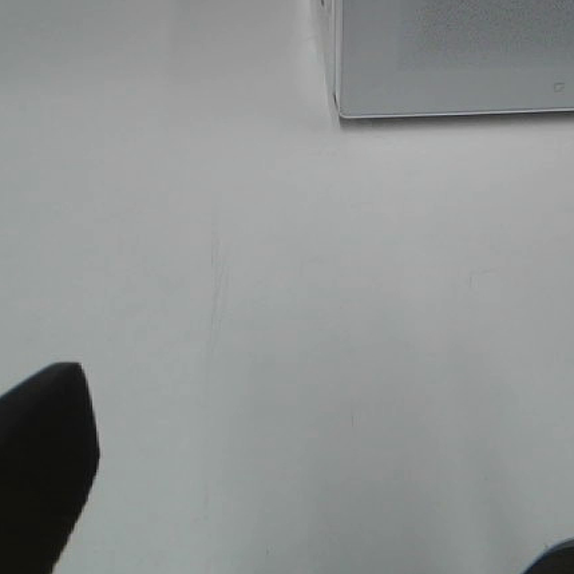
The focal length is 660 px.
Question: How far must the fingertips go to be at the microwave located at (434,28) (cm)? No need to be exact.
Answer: 41 cm.

